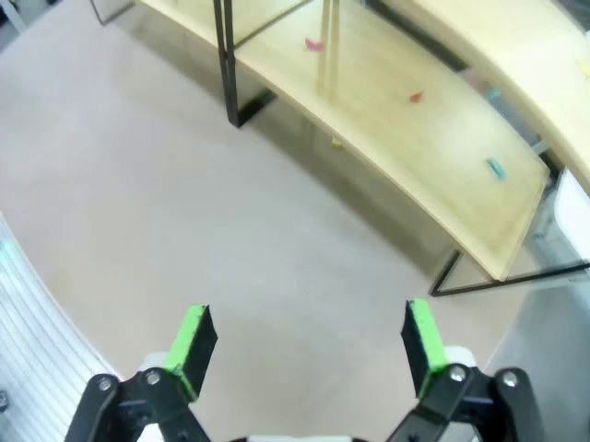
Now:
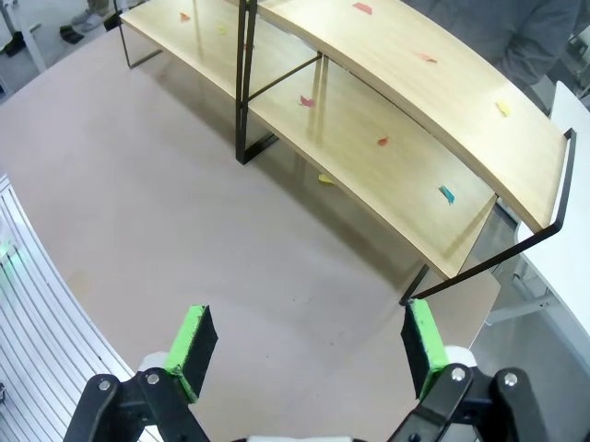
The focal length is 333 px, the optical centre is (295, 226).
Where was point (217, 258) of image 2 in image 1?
[211, 247]
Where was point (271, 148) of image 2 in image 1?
[271, 105]
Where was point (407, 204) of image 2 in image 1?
[450, 183]
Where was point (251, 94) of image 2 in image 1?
[238, 40]
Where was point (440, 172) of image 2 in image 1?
[486, 138]
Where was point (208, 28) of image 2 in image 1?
out of view
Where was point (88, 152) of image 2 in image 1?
[58, 129]
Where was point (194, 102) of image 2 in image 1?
[178, 56]
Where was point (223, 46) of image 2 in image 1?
out of view
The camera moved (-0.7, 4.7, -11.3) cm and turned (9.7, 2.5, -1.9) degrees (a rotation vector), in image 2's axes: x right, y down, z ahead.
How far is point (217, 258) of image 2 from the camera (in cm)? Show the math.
Same point in image 1: (211, 247)
Lens distortion: small
Corrected for the turn = (211, 247) rotated by (-9.7, -2.5, 1.9) degrees = (191, 302)
Shift in y = 302 - 258 = 44 px
Pixels from centre = 302 - 226 = 76 px
Depth = (focal length * move down - pixels from centre * move ahead) / shift = (333 * 4.7 - 76 * (-11.3)) / 44 = (1565.1 - (-858.8)) / 44 = 2423.9 / 44 = 55.1 cm
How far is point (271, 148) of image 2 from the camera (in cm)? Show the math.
Same point in image 1: (271, 105)
Lens distortion: too large to triangulate
Depth by eye ~ 64.8 cm
